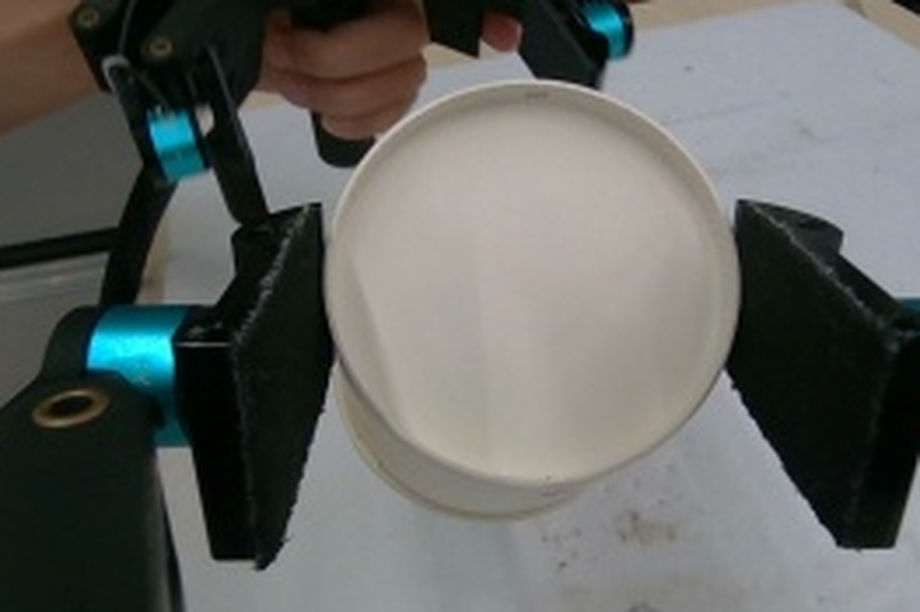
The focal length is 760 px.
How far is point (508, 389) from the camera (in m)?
0.096
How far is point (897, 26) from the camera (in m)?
0.566
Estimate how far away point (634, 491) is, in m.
0.284
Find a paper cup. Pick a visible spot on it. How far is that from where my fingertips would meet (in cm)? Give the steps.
Where the fingertips would meet: at (527, 347), depth ≈ 11.2 cm
Paper cup: at (533, 295), depth ≈ 10.0 cm
Forward = object depth − fingertip depth = 10.0 − 11.2 = -1.2 cm
Right of the fingertips ≈ 0.0 cm
Down from the fingertips ≈ -0.8 cm
Straight-line distance = √(forward² + right² + down²) = √((-1.2)² + 0.0² + (-0.8)²) = 1.4 cm
